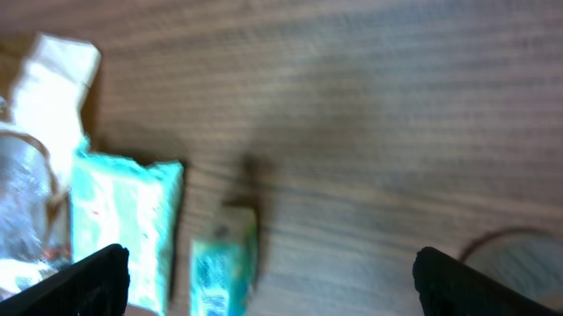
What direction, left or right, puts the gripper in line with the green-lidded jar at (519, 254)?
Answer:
right
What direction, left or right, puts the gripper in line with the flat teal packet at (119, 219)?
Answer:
left
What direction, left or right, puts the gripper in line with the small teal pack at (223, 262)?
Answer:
left
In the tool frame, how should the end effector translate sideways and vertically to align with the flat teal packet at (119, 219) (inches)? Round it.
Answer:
left by 4 inches and down by 2 inches
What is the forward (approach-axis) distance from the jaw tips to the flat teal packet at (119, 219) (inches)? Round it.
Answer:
3 inches
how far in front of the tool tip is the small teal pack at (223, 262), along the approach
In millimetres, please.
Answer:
38 millimetres
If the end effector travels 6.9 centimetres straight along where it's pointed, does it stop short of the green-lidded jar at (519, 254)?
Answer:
no
